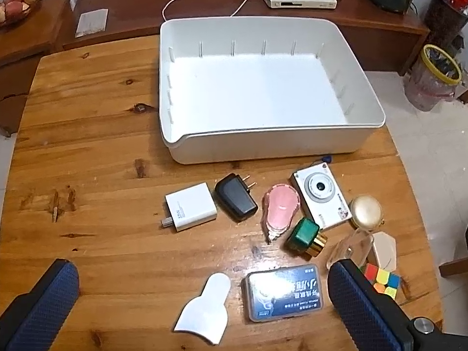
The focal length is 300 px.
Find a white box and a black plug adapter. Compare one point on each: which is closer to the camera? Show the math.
White box: pixel (247, 88), depth ≈ 48.1 cm
Black plug adapter: pixel (230, 190), depth ≈ 37.5 cm
Comparison: 37.5 < 48.1
Answer: black plug adapter
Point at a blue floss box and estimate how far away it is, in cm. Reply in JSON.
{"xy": [291, 292], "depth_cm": 30.8}
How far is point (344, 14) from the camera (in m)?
1.054
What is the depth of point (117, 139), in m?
0.442
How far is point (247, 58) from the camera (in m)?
0.513
